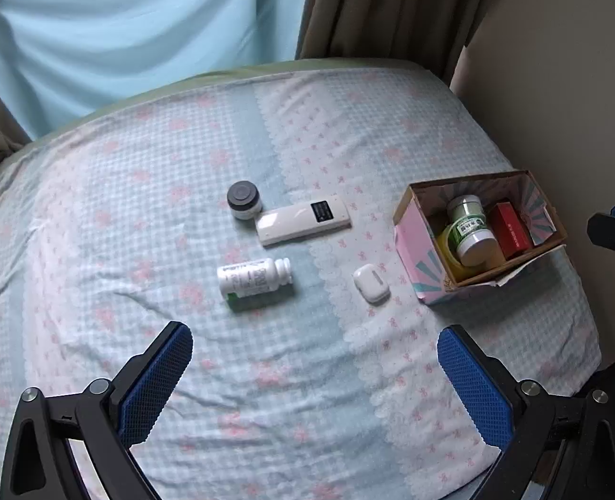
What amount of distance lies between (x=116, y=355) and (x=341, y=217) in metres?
0.43

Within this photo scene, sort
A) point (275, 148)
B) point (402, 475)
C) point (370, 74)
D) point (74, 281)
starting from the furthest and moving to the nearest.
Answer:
point (370, 74) → point (275, 148) → point (74, 281) → point (402, 475)

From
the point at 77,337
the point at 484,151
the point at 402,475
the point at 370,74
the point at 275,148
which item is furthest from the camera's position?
the point at 370,74

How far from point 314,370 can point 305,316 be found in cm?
8.0

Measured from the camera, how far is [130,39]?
620 millimetres

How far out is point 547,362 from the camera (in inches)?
14.77

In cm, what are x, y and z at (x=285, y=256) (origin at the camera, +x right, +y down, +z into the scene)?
(-3.4, 1.0, 46.3)

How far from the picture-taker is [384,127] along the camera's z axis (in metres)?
0.60

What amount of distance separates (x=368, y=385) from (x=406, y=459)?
13.1cm

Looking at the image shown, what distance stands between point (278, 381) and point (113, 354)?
263 millimetres

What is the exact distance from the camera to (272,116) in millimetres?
598

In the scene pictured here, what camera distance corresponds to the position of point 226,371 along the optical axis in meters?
0.38

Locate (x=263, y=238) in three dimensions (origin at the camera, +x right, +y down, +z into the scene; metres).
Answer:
(-0.069, -0.019, 0.460)

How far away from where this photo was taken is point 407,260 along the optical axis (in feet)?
1.51

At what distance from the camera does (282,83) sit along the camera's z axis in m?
0.65

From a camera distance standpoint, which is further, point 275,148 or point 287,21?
point 287,21

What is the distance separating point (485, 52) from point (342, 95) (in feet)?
1.86

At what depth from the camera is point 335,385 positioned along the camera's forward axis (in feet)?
1.24

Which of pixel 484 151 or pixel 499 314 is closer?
pixel 499 314

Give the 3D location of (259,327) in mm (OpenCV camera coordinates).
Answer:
(-69, 112, 410)

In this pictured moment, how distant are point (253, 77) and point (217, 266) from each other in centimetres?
50.3

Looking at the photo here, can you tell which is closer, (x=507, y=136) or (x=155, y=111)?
(x=155, y=111)

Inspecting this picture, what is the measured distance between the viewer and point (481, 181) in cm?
44.7
